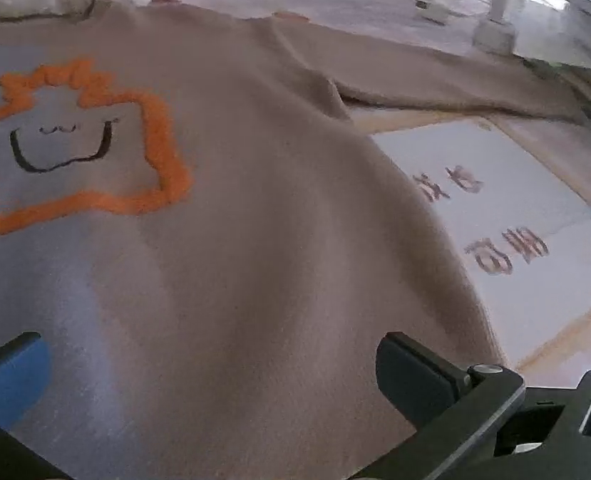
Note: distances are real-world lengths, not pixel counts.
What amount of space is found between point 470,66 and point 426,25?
0.406 feet

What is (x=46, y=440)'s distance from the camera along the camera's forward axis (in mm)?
156

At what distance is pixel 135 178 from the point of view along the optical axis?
269 mm

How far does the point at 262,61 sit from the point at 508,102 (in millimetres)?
217

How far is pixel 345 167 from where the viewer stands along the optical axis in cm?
30.2

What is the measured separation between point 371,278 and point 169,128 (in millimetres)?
152

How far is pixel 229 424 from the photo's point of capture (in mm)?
179

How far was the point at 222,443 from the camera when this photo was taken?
0.173 m

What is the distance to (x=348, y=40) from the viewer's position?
462 mm

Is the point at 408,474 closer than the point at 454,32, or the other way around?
the point at 408,474

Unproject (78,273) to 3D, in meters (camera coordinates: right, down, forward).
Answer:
(-0.091, 0.015, 0.212)

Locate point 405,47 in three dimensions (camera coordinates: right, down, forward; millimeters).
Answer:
(110, -181, 480)

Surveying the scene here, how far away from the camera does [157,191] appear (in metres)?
0.264

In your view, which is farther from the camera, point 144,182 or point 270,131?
point 270,131

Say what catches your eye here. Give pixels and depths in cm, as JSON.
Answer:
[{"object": "white printed sheet", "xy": [512, 221], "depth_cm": 31.5}, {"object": "pale grey-lilac sweater", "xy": [113, 250], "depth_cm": 22.8}]

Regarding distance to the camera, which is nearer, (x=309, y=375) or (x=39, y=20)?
(x=309, y=375)

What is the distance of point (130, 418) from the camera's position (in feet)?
0.563

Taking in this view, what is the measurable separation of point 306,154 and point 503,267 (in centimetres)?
13.0
